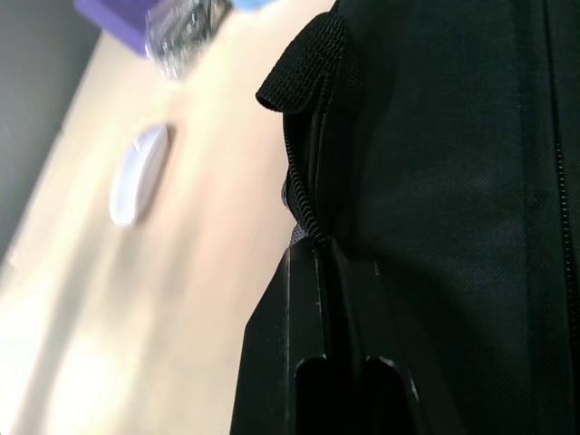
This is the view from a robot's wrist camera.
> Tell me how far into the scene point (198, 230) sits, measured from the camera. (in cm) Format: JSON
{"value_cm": 24.0}
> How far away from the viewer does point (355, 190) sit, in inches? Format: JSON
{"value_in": 4.3}
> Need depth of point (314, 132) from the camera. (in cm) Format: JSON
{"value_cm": 10.2}
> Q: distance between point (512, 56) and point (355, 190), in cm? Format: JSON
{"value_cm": 6.1}
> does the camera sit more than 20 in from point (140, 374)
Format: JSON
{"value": false}
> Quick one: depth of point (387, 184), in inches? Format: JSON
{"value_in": 4.3}
